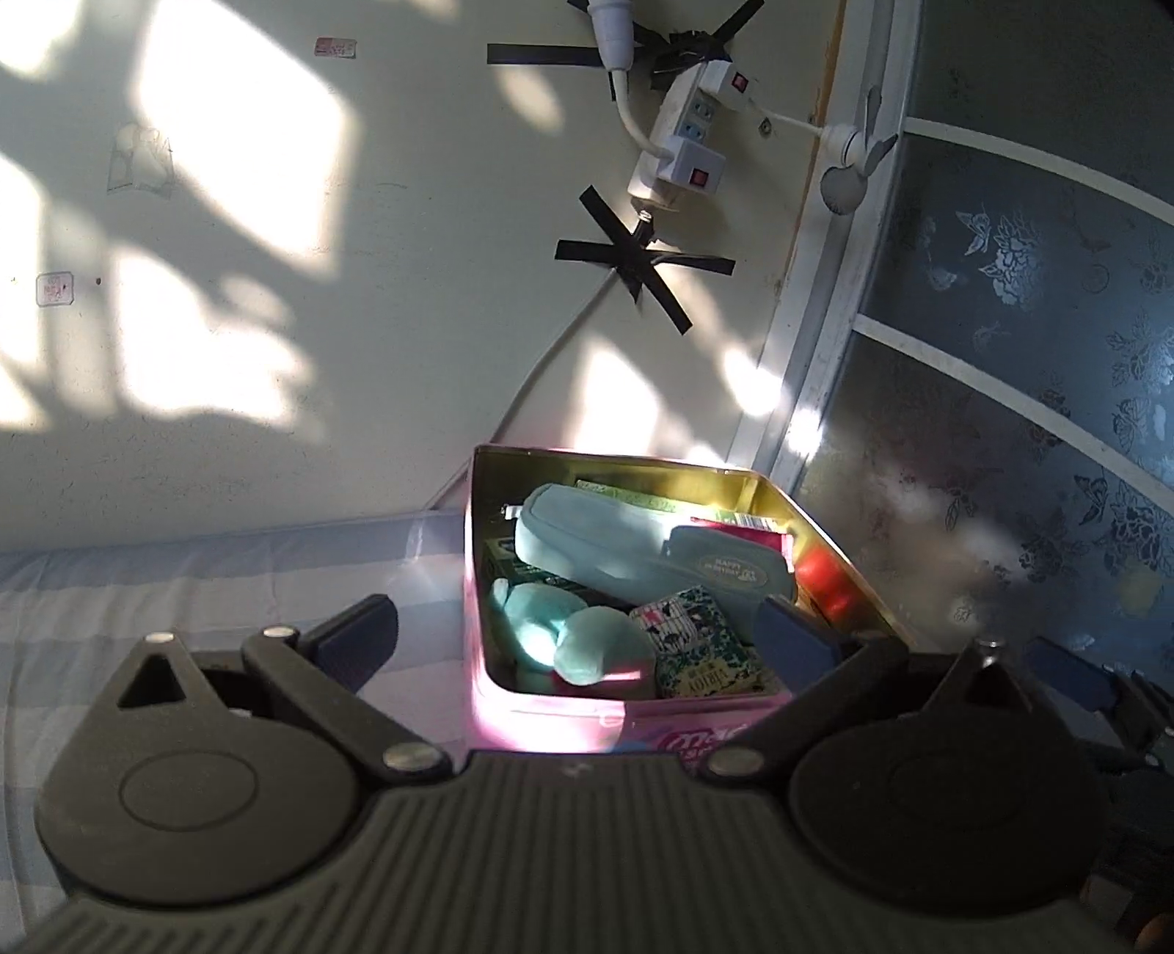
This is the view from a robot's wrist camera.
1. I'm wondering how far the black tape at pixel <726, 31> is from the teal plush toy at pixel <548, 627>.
0.570 meters.
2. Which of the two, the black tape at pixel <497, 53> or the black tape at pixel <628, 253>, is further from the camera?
The black tape at pixel <628, 253>.
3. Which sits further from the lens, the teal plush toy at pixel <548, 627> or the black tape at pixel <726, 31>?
The black tape.
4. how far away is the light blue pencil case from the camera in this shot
0.386 meters.
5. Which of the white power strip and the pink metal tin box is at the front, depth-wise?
The pink metal tin box.
